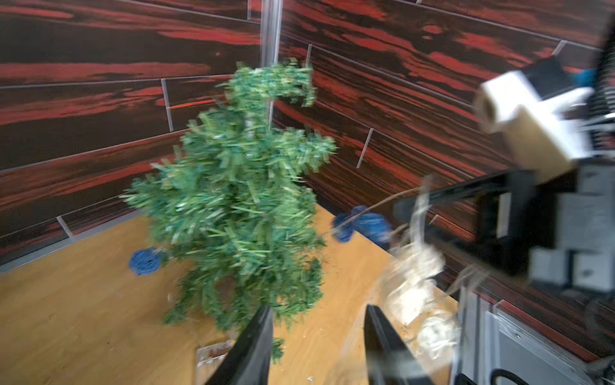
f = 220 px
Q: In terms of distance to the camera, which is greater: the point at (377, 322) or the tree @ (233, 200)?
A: The tree @ (233, 200)
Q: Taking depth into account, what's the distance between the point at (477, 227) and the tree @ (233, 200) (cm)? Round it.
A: 22 centimeters
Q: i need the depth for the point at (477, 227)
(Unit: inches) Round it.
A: 6 inches
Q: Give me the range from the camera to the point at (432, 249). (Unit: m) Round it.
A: 0.17 meters
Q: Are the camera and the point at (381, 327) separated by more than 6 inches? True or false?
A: False
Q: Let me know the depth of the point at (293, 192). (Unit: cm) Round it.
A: 22 centimeters
